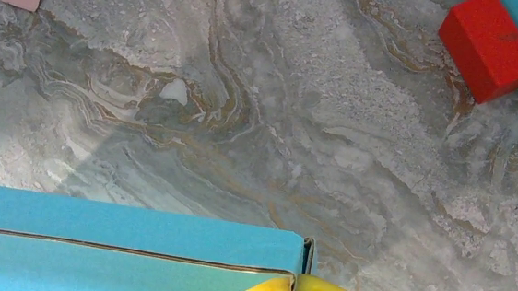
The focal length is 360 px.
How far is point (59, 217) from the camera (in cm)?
10.3
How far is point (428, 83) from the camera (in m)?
0.245
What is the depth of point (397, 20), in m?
0.257
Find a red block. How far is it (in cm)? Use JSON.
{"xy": [489, 45], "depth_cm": 21.6}
